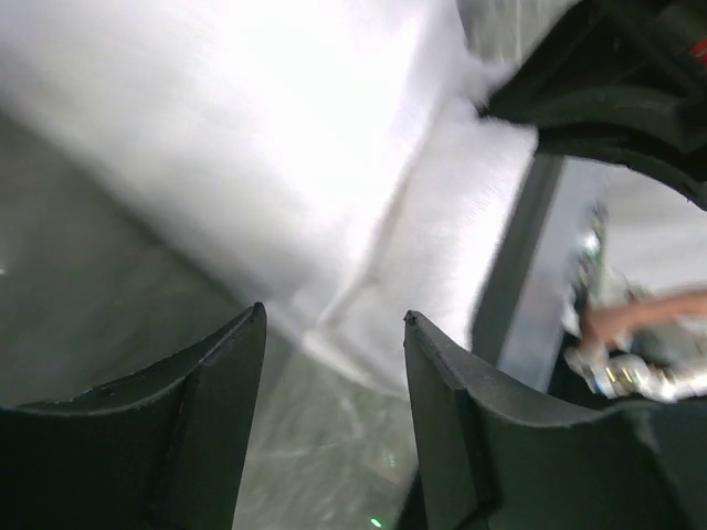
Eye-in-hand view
Prompt: I want to know how far pixel (640, 55) is from the camera. I need it in millimeters. Roughly is fine.
Response: 163 mm.

Prompt: How far is pixel (508, 149) from pixel (124, 510), in millimeters? Roughly is fine.
Response: 206 mm.

Prompt: Guess how far pixel (461, 491) is from the lens. I need it in millimeters. Roughly is fine.
Response: 74 mm.

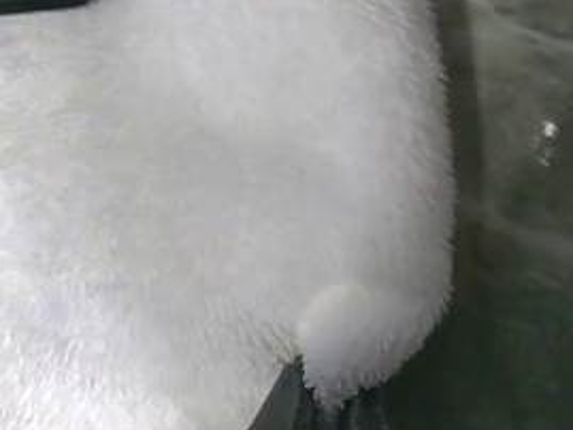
Prompt: I want to know how far pixel (344, 275) is from the camera. I need it in millimeters. Roughly is fine.
Response: 138 mm.

Prompt: How far is pixel (344, 275) from pixel (1, 213), in millimeters? Roughly is fine.
Response: 71 mm.

Prompt: Guess how far pixel (5, 331) is from the lens. I need it in millimeters. Roughly is fine.
Response: 173 mm.

